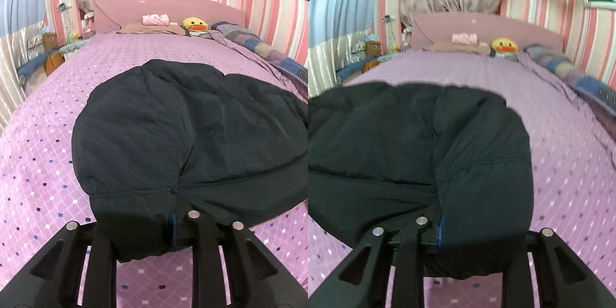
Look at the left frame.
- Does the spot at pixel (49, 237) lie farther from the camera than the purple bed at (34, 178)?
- No.
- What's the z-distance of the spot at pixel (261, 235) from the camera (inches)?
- Around 6.5 inches.
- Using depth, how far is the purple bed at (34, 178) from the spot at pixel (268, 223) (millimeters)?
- Around 445 millimeters.
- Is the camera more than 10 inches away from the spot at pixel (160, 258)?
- No.
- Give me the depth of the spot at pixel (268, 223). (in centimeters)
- Around 17.5 centimeters.
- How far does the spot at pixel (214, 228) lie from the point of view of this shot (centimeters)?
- Around 6.9 centimeters.
